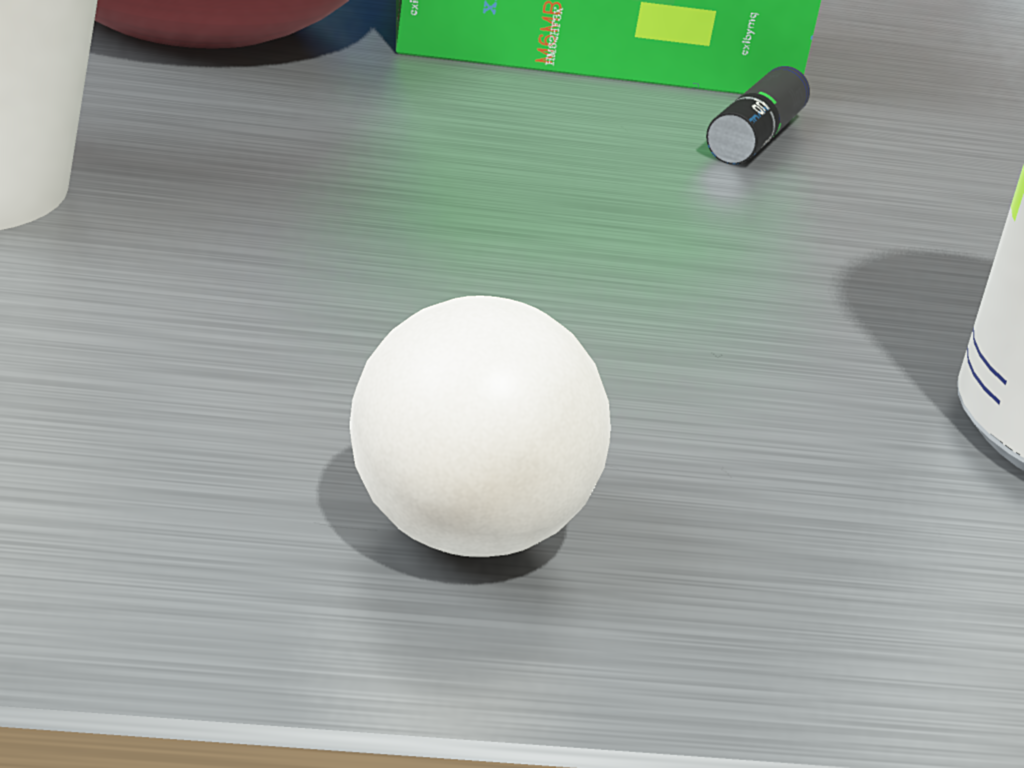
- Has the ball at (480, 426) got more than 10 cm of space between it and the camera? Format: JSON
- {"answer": true}
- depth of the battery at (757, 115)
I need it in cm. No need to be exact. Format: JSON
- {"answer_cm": 47}
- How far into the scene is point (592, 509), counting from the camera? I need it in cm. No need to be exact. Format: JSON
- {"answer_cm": 31}
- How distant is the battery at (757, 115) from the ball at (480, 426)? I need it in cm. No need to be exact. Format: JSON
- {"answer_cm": 22}
